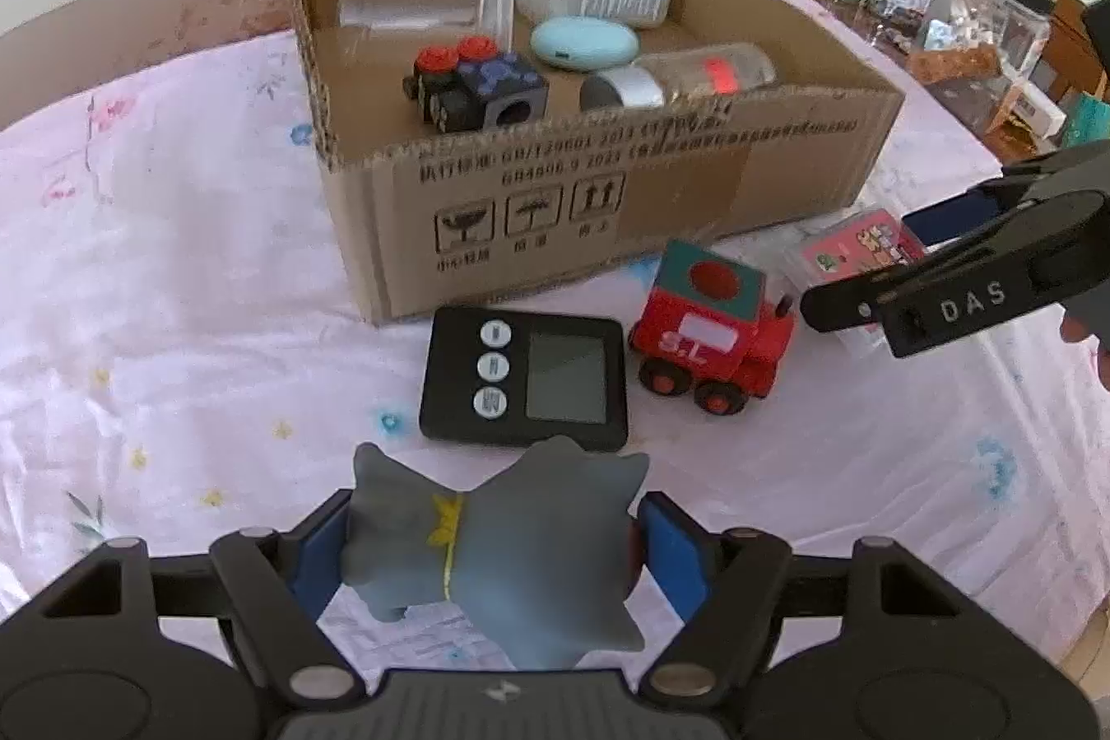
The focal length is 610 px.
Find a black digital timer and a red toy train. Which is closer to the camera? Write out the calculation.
Black digital timer: at (527, 376), depth ≈ 20.5 cm
Red toy train: at (708, 331), depth ≈ 17.9 cm
Compare the depths: 17.9 < 20.5
Answer: red toy train
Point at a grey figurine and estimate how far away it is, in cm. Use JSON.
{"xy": [502, 561], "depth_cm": 12.4}
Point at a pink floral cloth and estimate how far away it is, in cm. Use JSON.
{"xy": [99, 339], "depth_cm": 20.9}
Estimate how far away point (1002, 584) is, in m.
0.17
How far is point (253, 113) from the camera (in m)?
0.30
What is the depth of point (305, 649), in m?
0.07
